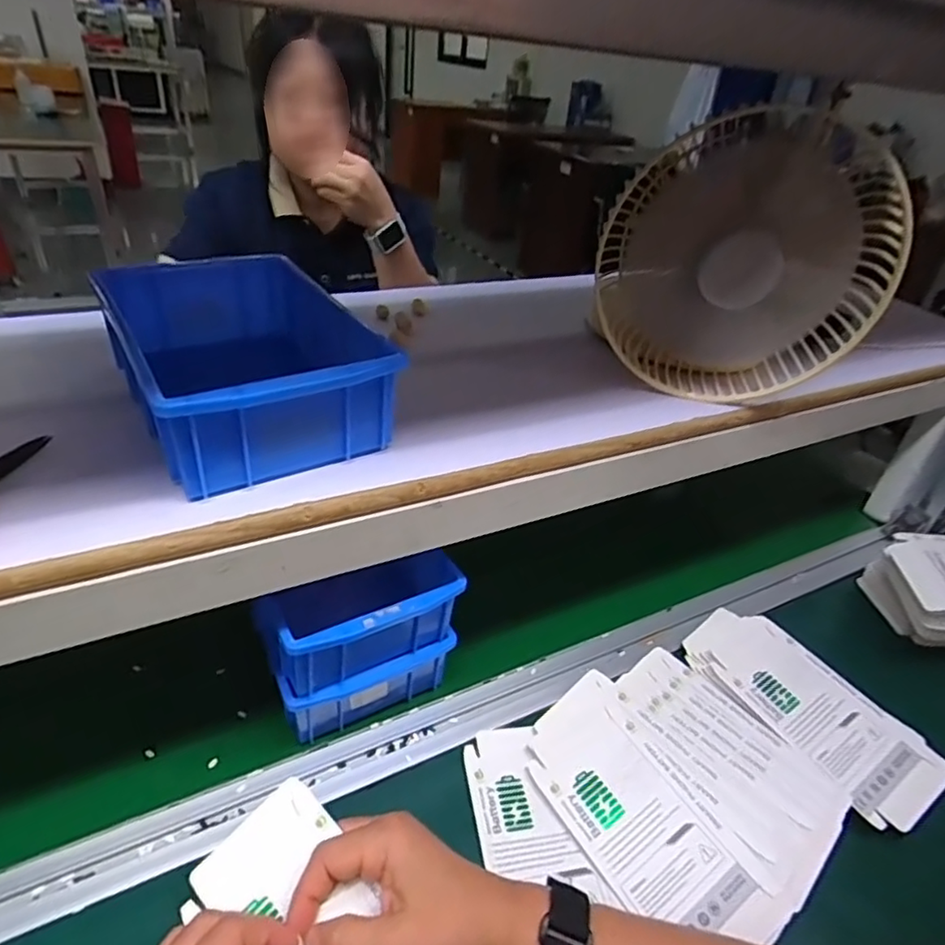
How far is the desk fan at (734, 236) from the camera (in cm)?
46.7
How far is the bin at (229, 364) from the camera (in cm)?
38.4
